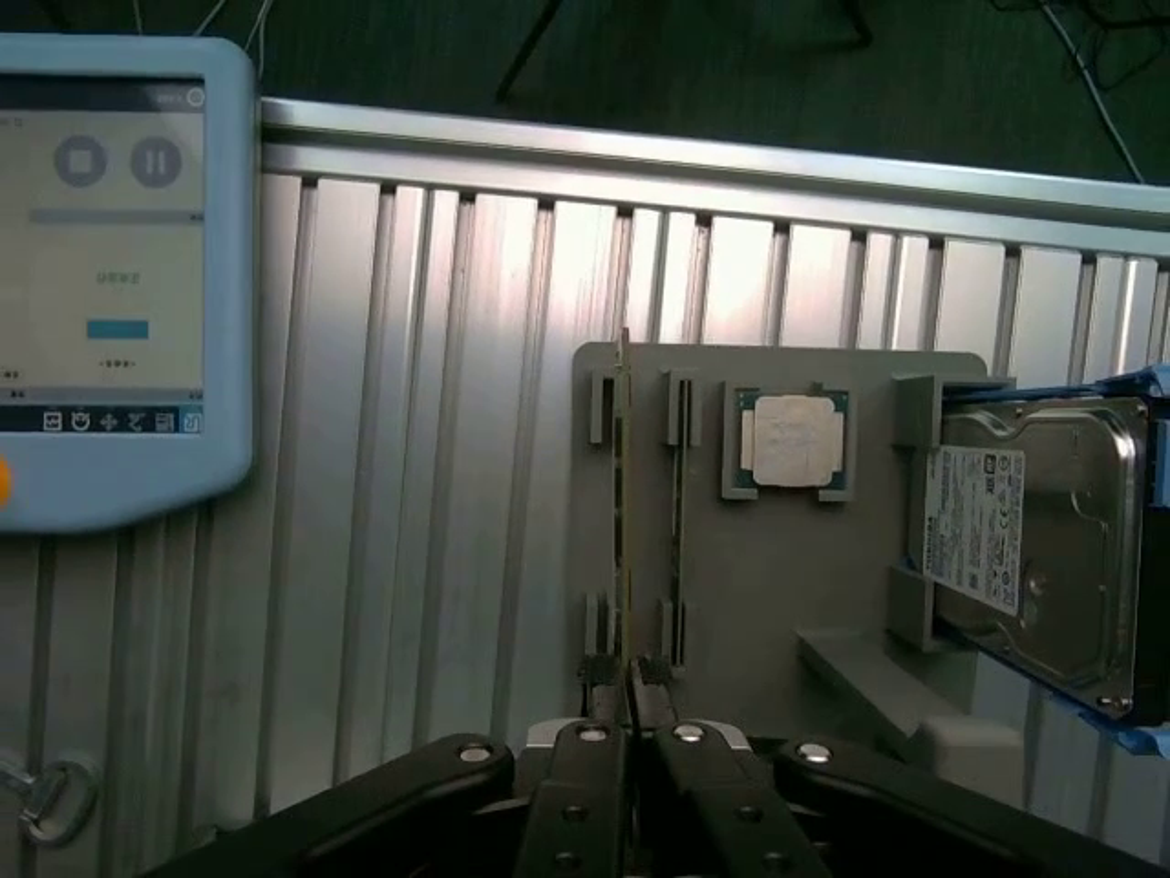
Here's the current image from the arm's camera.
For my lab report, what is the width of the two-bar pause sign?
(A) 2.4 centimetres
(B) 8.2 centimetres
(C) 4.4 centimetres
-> A
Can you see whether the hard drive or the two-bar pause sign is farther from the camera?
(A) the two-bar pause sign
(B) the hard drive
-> A
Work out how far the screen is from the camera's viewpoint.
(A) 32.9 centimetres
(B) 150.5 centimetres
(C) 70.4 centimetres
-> A
